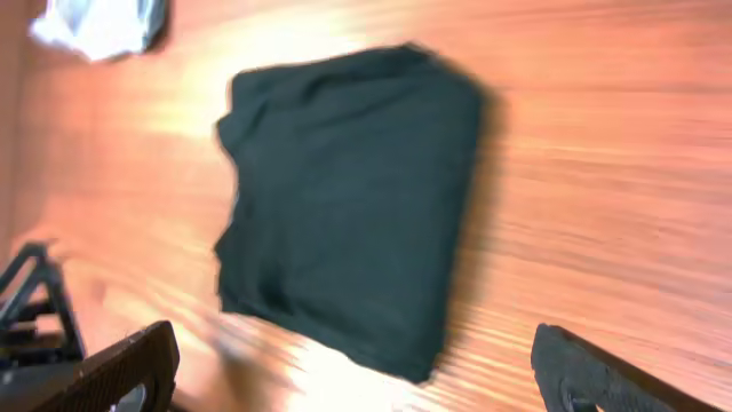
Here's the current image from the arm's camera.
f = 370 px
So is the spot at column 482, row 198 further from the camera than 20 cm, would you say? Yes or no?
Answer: yes
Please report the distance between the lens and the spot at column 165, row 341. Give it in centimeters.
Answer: 8.9 cm
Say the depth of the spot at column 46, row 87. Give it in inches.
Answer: 25.6 in
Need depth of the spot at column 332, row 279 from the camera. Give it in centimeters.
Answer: 34.3 cm
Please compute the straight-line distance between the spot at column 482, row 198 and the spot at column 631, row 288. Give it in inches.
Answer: 4.9 in
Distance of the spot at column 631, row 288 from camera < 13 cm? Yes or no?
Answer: no
